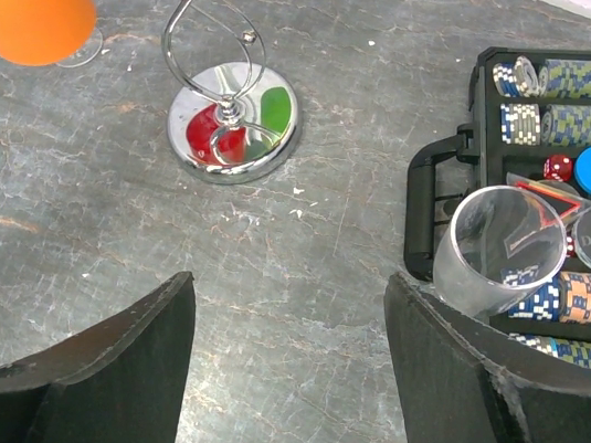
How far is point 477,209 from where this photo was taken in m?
0.25

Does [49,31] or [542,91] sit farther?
[542,91]

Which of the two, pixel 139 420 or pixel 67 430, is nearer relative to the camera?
pixel 67 430

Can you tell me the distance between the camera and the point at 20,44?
1.102 feet

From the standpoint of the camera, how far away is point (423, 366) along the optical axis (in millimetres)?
104

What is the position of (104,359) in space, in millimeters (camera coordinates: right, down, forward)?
(-32, 23, 81)

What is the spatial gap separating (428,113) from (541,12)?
7.46 inches

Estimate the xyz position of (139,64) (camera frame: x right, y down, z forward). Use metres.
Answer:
(-0.187, -0.189, 0.574)

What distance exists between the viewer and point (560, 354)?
1.107ft

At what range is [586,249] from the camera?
1.219 feet

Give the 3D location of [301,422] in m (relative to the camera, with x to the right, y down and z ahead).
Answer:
(0.005, 0.169, 0.400)

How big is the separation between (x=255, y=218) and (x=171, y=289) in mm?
356

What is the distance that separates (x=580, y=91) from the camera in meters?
0.43

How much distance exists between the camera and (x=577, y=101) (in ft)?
1.41

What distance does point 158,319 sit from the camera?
0.11 metres

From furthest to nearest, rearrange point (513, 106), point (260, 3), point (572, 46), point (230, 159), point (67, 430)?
point (260, 3) → point (572, 46) → point (230, 159) → point (513, 106) → point (67, 430)

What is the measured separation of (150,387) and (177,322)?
2.4 centimetres

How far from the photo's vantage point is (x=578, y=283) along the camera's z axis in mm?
353

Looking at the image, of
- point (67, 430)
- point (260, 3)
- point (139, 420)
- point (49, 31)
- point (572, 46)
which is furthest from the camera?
point (260, 3)

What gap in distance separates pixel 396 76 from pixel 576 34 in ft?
0.67

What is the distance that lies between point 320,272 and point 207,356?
0.13 m

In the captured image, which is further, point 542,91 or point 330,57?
point 330,57

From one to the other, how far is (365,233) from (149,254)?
21.4 cm
